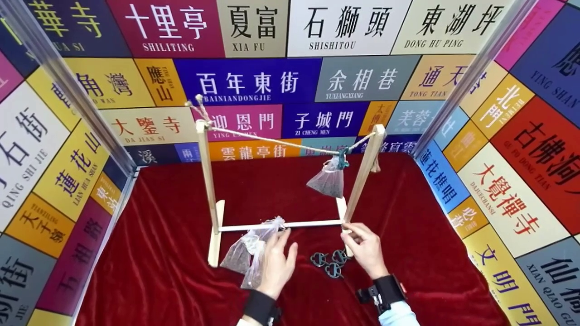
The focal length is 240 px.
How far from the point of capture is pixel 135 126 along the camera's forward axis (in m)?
0.841

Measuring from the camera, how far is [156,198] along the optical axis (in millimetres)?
859

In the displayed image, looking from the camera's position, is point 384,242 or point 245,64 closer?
point 245,64

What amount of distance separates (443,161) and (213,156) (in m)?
0.930

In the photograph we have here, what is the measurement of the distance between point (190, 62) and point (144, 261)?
23.67 inches

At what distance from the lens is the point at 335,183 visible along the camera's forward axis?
1.828 ft

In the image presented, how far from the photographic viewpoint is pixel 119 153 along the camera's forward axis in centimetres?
90.9

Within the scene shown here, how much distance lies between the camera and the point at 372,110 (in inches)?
35.04

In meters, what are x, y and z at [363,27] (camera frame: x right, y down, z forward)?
(0.211, -0.372, 0.636)

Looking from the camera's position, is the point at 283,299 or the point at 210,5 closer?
the point at 210,5

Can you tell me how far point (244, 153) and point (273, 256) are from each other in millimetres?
538

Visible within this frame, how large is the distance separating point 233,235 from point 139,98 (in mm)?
530

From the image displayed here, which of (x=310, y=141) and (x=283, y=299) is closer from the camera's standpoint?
(x=283, y=299)

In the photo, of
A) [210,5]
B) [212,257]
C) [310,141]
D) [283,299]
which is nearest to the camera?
[210,5]

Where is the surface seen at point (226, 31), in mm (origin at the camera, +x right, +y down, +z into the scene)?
(-146, -342, 605)

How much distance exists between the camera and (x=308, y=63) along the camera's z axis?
70.4 cm

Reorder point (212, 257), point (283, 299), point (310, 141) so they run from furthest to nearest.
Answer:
1. point (310, 141)
2. point (212, 257)
3. point (283, 299)

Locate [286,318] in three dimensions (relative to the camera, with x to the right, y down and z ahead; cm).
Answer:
(0.7, 39.9, 62.9)

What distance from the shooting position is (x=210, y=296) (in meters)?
0.661

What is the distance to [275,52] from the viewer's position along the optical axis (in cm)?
66.2

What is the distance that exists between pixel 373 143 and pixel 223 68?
1.590ft

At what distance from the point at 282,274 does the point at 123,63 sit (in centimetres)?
70.0

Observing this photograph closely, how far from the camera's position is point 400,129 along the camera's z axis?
987 millimetres
